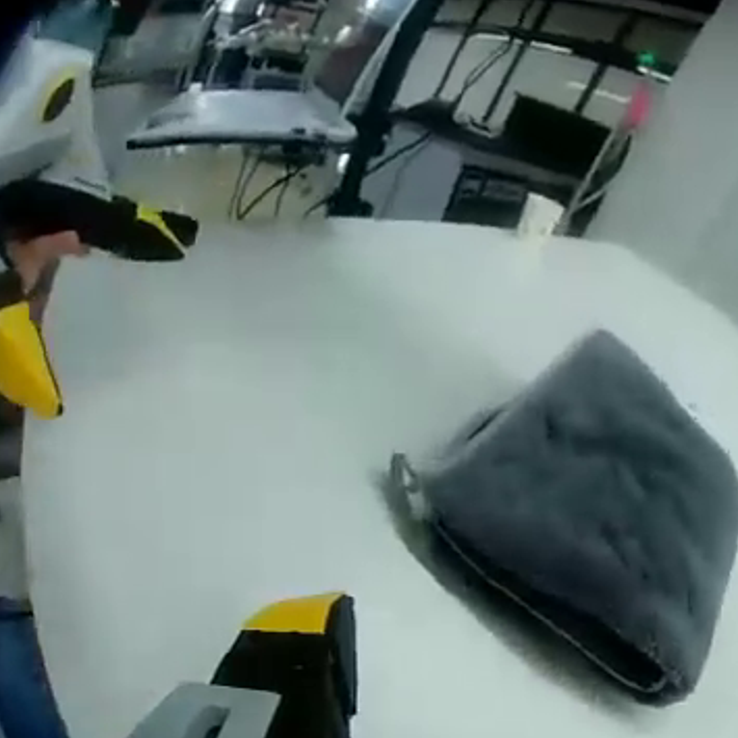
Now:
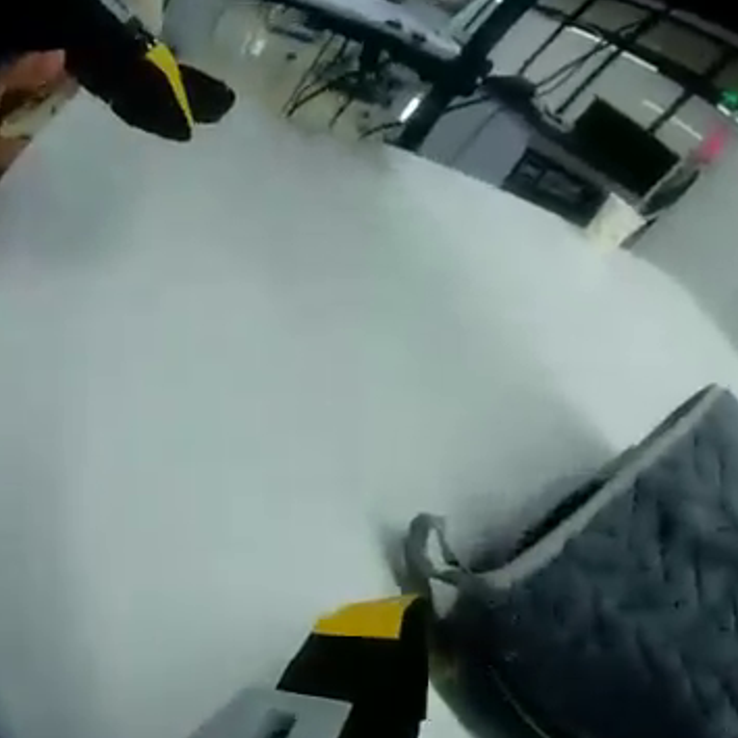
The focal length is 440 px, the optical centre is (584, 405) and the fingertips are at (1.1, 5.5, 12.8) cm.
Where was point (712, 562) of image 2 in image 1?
[595, 447]
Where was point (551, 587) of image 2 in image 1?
[474, 475]
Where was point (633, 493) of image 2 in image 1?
[526, 410]
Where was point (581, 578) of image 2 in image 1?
[493, 467]
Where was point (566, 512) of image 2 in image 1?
[481, 429]
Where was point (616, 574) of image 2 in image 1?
[518, 462]
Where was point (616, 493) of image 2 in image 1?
[513, 412]
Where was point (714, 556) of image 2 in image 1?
[596, 443]
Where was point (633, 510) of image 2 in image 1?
[527, 420]
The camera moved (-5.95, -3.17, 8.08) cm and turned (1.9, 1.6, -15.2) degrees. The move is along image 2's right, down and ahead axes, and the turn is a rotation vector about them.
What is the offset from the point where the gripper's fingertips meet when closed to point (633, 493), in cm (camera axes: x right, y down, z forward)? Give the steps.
In image 1: (526, 410)
Lens distortion: small
Without the rotation = (526, 410) rotated by (-1.9, -1.6, 15.2) degrees = (512, 407)
Disparity in x = 512 - 633 = -121 px
Pixels from centre = 512 - 584 = -72 px
Depth = (focal length · move right - pixels from centre · move ahead) / disparity = (440 · (-5.95) - (-72) · 8.08) / (-121) = (-2618 - (-581.76)) / (-121) = -2036.24 / (-121) = 16.8 cm
Right of the camera = (x - centre x) · depth / focal length = (633 - 584) · 16.8 / 440 = 1.9 cm
Down from the camera = (y - centre y) · depth / focal length = (493 - 405) · 16.8 / 440 = 3.4 cm
Offset = (right, down, depth) - fingertips = (1.9, 3.4, 16.8) - (1.1, 5.5, 12.8) = (0.8, -2.1, 4.0) cm
Between the fingers? no
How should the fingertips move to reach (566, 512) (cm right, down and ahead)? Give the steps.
In image 1: (481, 429)
Lens distortion: small
Without the rotation = (481, 429) rotated by (-1.9, -1.6, 15.2) degrees = (463, 414)
Disparity in x = 463 - 566 = -103 px
Pixels from centre = 463 - 584 = -121 px
Depth = (focal length · move right - pixels from centre · move ahead) / disparity = (440 · (-5.95) - (-121) · 8.08) / (-103) = (-2618 - (-977.68)) / (-103) = -1640.32 / (-103) = 15.9 cm
Right of the camera = (x - centre x) · depth / focal length = (566 - 584) · 15.9 / 440 = -0.7 cm
Down from the camera = (y - centre y) · depth / focal length = (512 - 405) · 15.9 / 440 = 3.9 cm
Offset = (right, down, depth) - fingertips = (-0.7, 3.9, 15.9) - (1.1, 5.5, 12.8) = (-1.8, -1.6, 3.1) cm
Between the fingers? no
